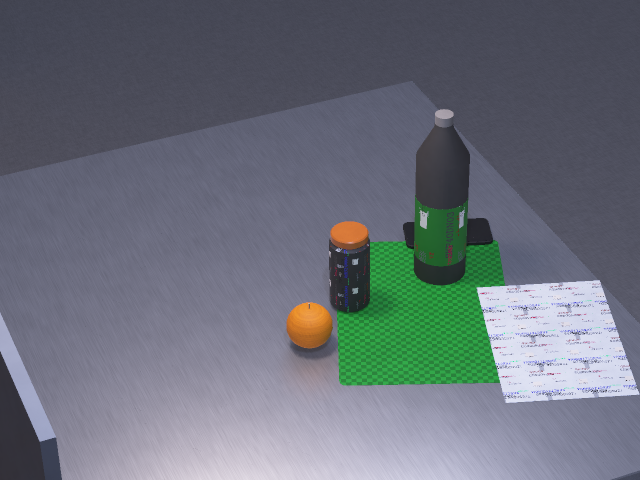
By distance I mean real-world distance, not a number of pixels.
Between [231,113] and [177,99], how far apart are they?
0.189 m

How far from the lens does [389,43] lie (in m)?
5.549

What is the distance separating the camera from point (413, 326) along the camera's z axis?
9.289 feet

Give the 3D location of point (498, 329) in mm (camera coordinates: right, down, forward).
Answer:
(291, 146, 2821)

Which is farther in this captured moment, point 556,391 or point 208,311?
point 208,311

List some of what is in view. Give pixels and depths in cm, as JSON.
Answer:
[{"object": "jar", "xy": [349, 266], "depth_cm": 280.2}, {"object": "bottle", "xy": [441, 204], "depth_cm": 282.5}]

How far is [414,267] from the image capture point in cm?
294.4

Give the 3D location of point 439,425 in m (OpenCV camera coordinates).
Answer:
(0.182, 0.282, 2.634)

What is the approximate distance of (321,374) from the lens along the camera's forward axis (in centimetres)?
273.6

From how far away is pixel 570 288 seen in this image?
9.542 ft

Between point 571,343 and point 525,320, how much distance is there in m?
0.092

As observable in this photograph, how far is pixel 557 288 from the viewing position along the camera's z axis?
290.9cm

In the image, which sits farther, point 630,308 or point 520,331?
point 630,308

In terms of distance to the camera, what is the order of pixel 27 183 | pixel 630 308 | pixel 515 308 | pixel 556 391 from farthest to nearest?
pixel 630 308 > pixel 27 183 > pixel 515 308 > pixel 556 391

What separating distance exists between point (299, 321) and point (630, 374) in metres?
0.529

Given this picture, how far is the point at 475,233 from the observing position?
3.029m

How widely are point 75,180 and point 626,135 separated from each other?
2.322 meters

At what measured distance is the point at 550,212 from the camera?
476.0cm
